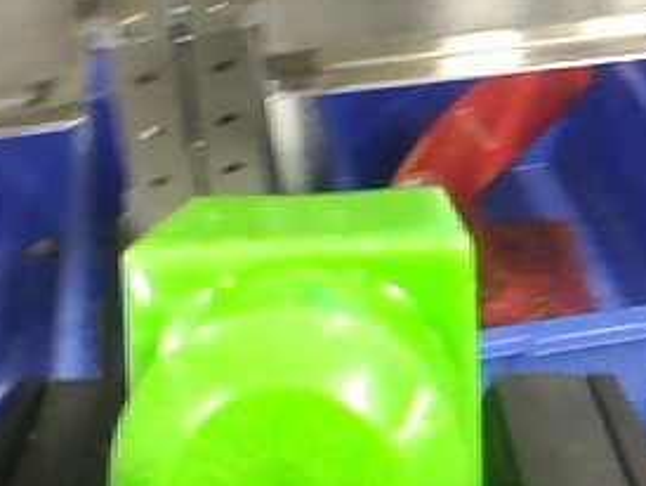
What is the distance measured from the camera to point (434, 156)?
127.2 centimetres

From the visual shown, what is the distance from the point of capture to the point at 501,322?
47.99 inches

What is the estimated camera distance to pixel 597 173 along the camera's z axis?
140.0 cm

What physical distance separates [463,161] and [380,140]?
0.379 ft

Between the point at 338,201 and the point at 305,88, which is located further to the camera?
the point at 305,88

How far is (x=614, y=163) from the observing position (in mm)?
1383

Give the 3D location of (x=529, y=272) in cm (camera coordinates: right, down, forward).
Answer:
(22.3, 3.1, 128.1)

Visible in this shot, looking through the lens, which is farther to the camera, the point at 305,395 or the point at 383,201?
the point at 383,201

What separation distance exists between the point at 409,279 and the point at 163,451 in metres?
0.03

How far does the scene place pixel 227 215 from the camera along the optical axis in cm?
11.6

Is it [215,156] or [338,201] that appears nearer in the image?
[338,201]

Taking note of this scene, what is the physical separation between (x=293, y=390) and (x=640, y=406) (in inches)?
38.60

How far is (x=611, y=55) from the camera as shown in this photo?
709 millimetres

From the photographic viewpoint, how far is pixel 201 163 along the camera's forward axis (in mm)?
798

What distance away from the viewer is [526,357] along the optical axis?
98.1cm

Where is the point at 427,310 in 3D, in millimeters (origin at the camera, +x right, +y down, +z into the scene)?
(9, 6, 104)

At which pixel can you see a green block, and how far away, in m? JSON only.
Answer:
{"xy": [295, 319], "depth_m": 0.100}
